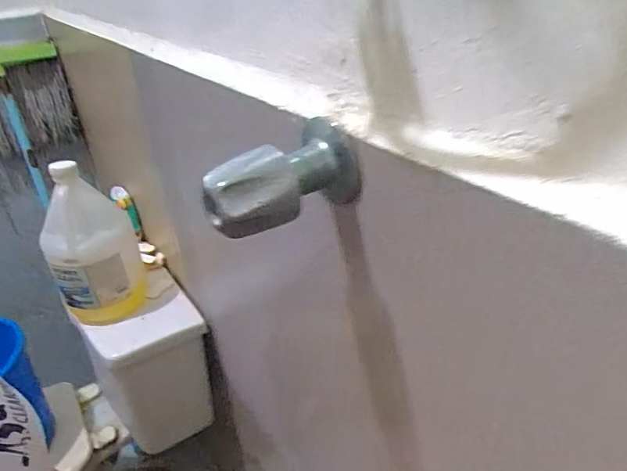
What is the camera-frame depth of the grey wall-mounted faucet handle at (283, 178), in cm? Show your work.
Edge pixels: (203, 205), (356, 154)
Physical size across the line of sight ≈ 11.6 cm
Size in the image = √((356 - 203)² + (205 - 154)²) = 161 px
Focal length ≈ 490 px
Depth = focal length × physical size / size in the image = 490 × 11.6 / 161 = 35.3 cm
